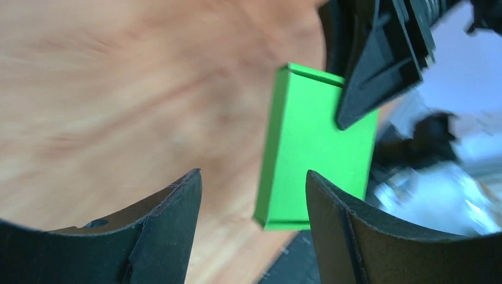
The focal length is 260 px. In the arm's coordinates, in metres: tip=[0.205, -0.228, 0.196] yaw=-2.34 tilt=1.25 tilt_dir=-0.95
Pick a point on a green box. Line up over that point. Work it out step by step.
Green box: pixel (307, 145)
Where the gripper would land: (173, 200)
Error right in the image ≈ 0.065 m
Error up in the image ≈ 0.035 m
Image right, in the arm's axes = (cos(yaw), sin(yaw)) = (cos(-2.34), sin(-2.34)) = (-0.696, -0.718)
Image up, in the arm's axes = (-sin(yaw), cos(yaw)) = (0.718, -0.696)
Move = error right × image right + error up × image up = 0.065 × (-0.696, -0.718) + 0.035 × (0.718, -0.696) = (-0.020, -0.071) m
Target = tip + move = (0.205, -0.228) + (-0.020, -0.071) = (0.185, -0.299) m
Length of the move = √((-0.020)² + (-0.071)²) = 0.074 m
Lined up before the move (within 0.02 m)? 0.074 ≥ 0.02, so no
